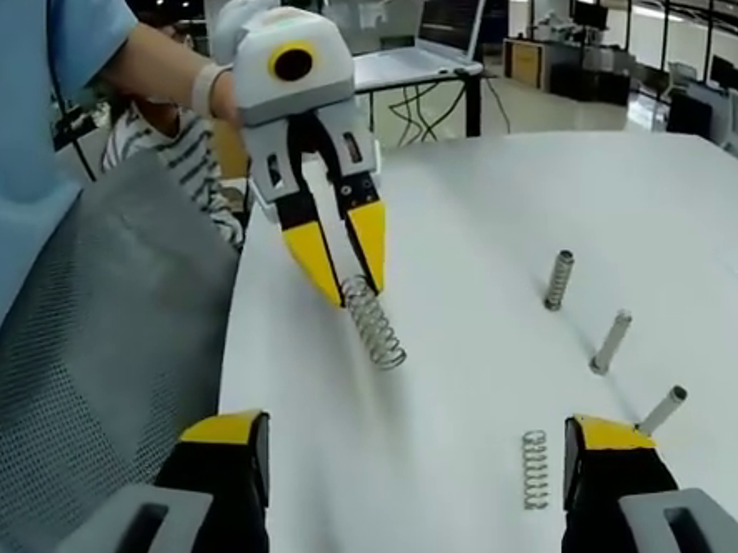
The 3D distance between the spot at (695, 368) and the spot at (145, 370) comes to 44.9 cm.
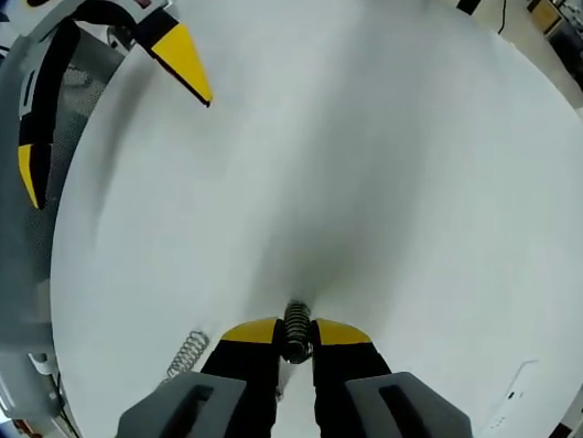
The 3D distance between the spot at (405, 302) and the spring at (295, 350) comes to 9.4 cm.
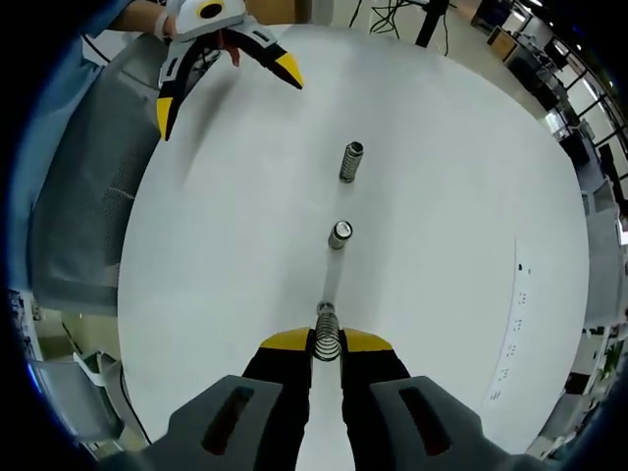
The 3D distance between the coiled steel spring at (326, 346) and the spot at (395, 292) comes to 11.6 cm.
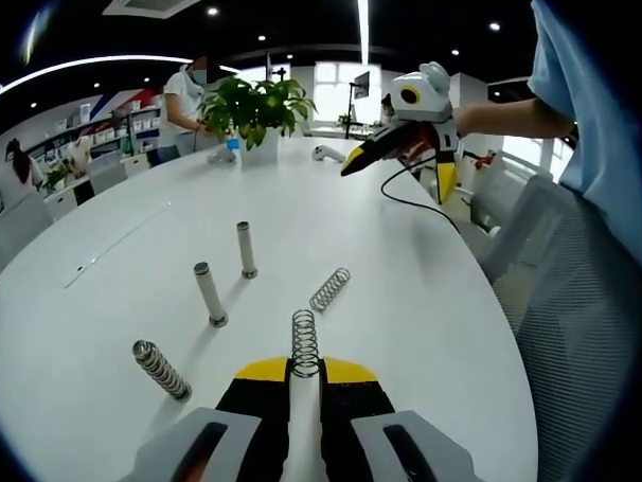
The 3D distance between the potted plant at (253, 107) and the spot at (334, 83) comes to 513.3 cm.
